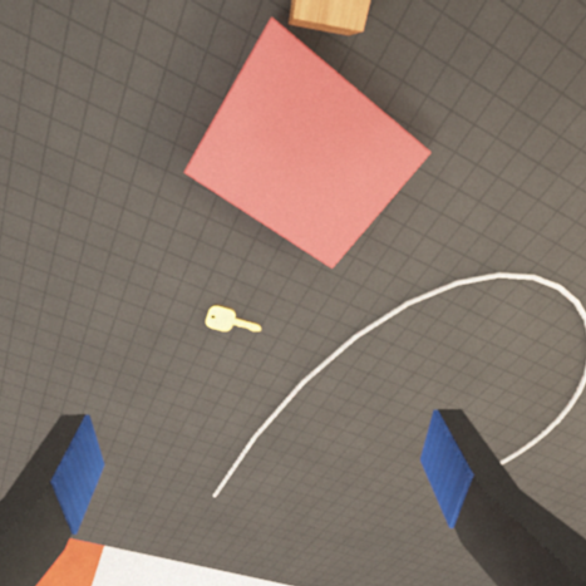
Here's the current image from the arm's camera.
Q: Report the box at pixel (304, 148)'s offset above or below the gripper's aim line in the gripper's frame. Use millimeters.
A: up by 66 millimetres
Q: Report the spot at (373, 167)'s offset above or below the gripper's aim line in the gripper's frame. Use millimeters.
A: up by 55 millimetres
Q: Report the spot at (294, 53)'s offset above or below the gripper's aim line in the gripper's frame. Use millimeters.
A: up by 113 millimetres
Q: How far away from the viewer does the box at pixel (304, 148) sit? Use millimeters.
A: around 227 millimetres
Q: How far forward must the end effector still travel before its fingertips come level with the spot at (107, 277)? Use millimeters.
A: around 178 millimetres
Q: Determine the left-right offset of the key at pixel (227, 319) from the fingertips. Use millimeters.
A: left by 26 millimetres
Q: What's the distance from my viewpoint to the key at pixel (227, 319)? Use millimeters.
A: around 310 millimetres
